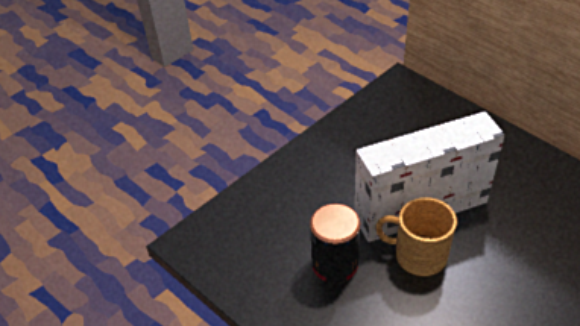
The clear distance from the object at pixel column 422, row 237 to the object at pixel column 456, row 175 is 8mm.
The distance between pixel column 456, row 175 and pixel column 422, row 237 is 119mm.
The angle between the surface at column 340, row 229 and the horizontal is 1°.
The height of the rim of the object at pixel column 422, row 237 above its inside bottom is 88mm.
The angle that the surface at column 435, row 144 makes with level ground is 0°.
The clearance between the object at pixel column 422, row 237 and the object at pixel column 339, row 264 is 36mm.
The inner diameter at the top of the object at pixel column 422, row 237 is 78mm.
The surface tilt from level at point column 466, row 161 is 90°.
